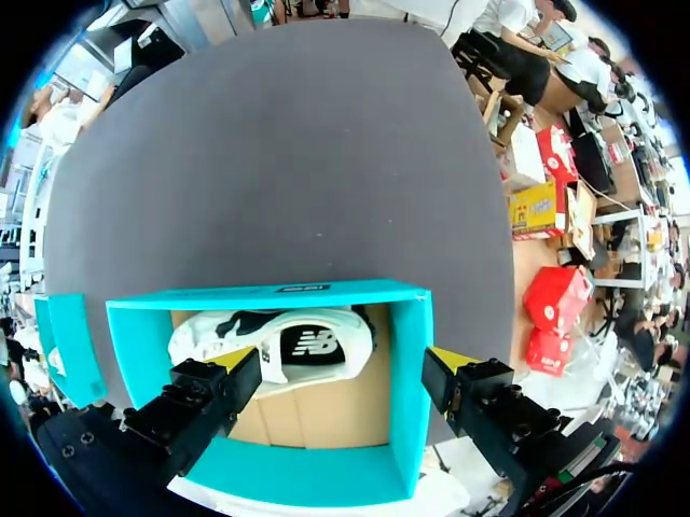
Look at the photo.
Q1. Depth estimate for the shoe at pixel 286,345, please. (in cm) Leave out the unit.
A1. 26

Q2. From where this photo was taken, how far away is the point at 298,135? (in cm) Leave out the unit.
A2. 31

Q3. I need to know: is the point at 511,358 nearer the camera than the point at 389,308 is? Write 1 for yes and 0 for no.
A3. 0

